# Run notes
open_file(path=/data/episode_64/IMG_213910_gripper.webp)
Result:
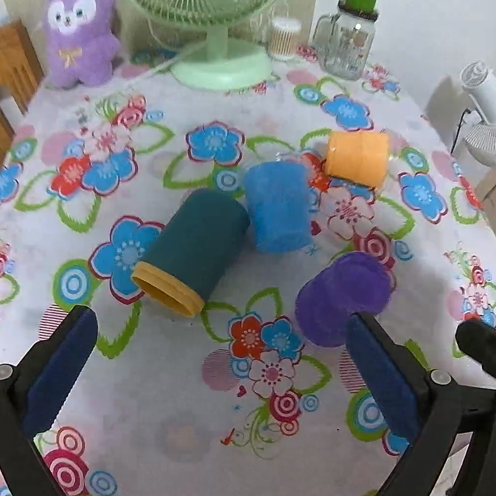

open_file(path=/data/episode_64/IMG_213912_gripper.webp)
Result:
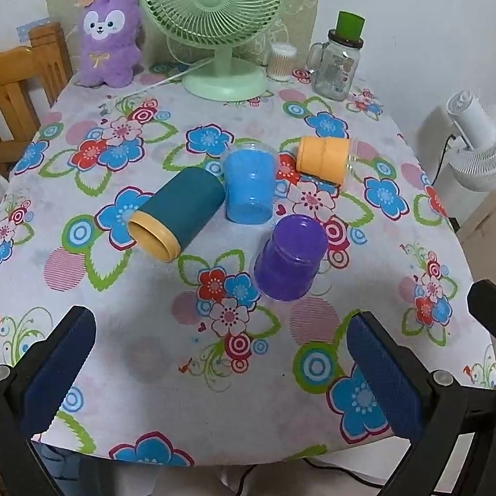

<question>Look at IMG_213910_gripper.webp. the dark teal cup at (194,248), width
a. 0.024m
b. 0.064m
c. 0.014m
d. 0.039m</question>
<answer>b. 0.064m</answer>
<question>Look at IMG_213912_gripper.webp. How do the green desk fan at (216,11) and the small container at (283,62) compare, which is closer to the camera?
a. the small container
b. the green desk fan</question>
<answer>b. the green desk fan</answer>
